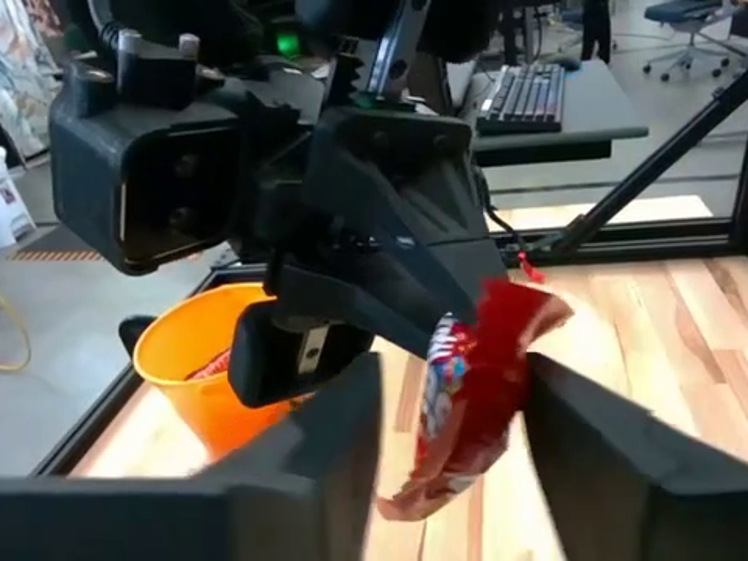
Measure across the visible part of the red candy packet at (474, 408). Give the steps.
Physical size ≈ 1.9 cm
Opposite edges: (426, 385), (508, 425)
Size in pixels = sqrt((508 - 426)^2 + (425 - 385)^2) = 91 px
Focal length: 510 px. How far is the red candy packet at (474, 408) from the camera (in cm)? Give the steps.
Distance = focal length * physical size / size in pixels = 510 * 1.9 / 91 = 10.6 cm
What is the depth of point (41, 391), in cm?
203.8
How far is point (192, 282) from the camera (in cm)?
264.3
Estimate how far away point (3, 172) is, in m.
3.38
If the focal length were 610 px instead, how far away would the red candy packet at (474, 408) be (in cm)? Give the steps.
Distance = focal length * physical size / size in pixels = 610 * 1.9 / 91 = 12.7 cm
